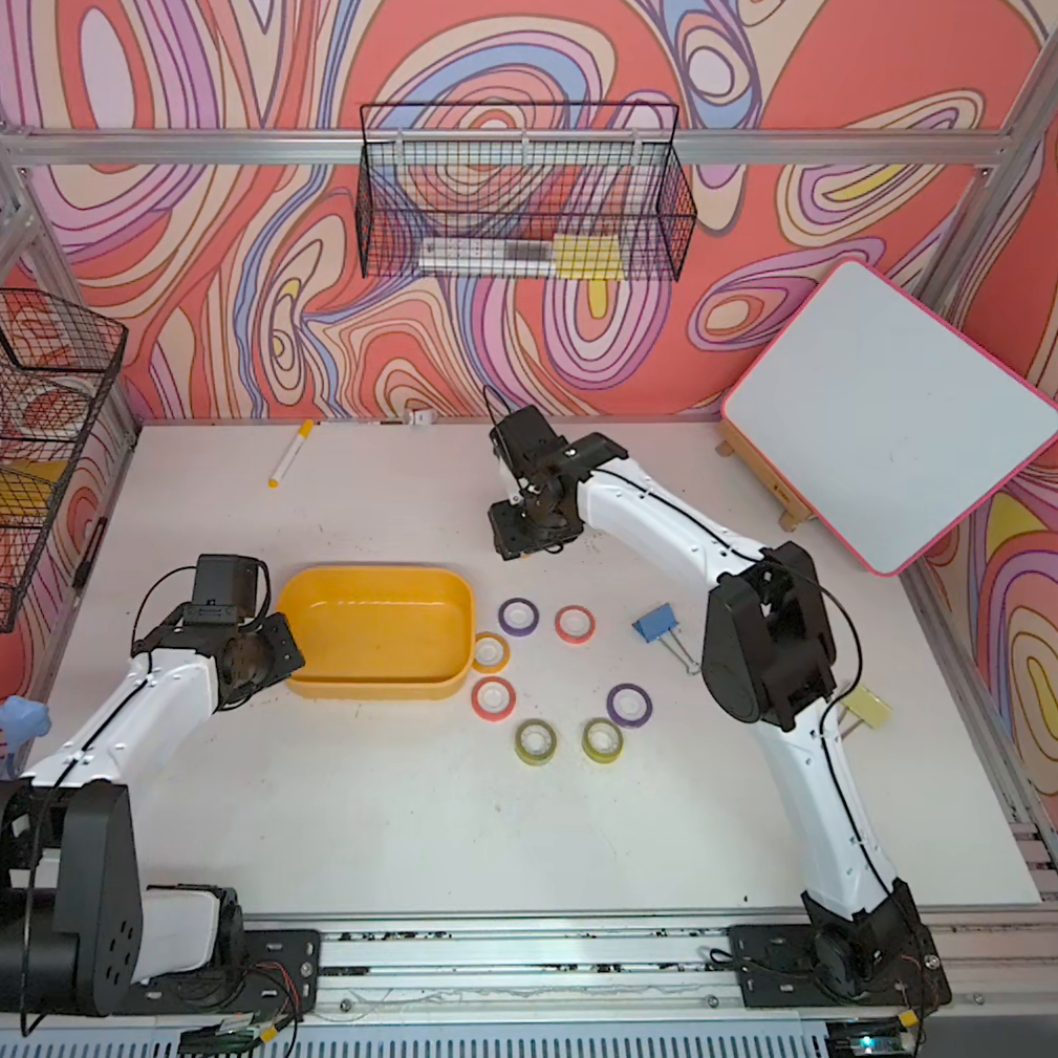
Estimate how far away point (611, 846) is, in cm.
82.7
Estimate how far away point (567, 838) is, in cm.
83.1
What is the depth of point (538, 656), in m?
0.973
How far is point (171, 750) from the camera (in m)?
0.561
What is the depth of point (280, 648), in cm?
81.7
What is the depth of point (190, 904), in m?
0.616
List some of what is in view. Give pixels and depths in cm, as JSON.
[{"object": "blue cloth", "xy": [22, 720], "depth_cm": 67.0}, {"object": "yellow item in left basket", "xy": [7, 491], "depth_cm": 72.5}]
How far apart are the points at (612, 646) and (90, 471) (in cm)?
80.8
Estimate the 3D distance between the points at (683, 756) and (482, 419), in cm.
60.1
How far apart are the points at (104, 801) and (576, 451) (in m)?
0.495
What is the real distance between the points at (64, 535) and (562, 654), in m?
0.710
